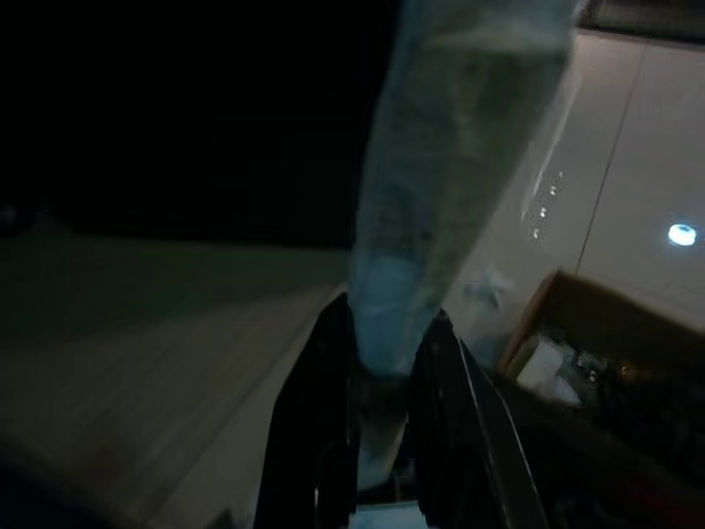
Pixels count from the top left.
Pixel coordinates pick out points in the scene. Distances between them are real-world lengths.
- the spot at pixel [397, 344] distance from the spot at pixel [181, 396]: 0.88 m
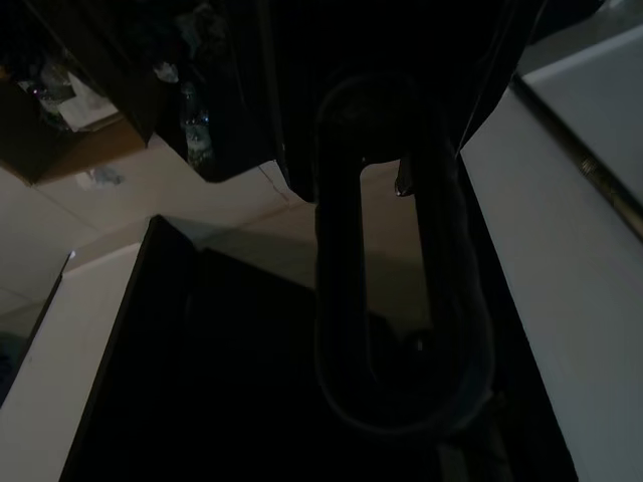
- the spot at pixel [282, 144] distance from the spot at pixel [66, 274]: 1.25 m
